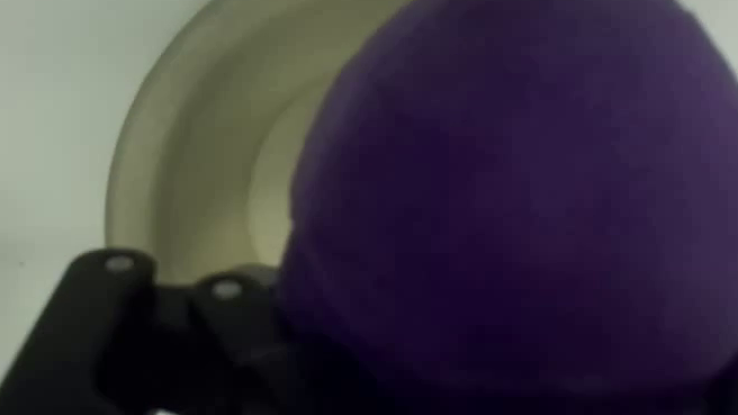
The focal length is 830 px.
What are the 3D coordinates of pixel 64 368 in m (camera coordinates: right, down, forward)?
(-0.038, 0.020, 0.102)

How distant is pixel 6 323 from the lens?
0.259m

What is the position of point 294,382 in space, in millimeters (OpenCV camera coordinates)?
(-9, 20, 98)

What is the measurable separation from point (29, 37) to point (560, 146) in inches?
7.37

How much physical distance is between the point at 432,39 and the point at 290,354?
0.044 metres

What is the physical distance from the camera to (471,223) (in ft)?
0.340

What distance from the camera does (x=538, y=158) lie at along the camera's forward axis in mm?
103

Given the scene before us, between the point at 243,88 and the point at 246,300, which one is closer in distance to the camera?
the point at 246,300

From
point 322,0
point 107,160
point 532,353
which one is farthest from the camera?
point 107,160

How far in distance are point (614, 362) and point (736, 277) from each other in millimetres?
19

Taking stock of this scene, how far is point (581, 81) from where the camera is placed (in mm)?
105

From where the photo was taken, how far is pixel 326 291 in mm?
108

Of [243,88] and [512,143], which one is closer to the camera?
[512,143]

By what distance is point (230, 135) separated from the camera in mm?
231

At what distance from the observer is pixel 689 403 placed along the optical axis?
0.331 feet

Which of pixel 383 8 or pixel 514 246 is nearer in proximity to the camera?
pixel 514 246

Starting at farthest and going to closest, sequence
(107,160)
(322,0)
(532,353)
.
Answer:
(107,160)
(322,0)
(532,353)

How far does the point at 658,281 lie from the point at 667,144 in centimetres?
1.6

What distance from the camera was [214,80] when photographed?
211 millimetres

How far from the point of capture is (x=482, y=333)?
0.102 m

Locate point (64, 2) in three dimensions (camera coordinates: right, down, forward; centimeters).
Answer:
(-9.1, -6.1, 23.3)

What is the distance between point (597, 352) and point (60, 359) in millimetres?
66

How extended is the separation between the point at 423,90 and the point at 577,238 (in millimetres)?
26
